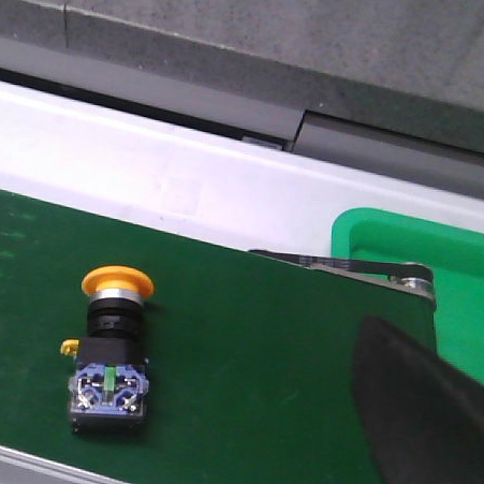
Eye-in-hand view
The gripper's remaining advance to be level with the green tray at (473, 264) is 28cm.
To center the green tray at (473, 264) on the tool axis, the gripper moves 23cm to the right and 11cm down.
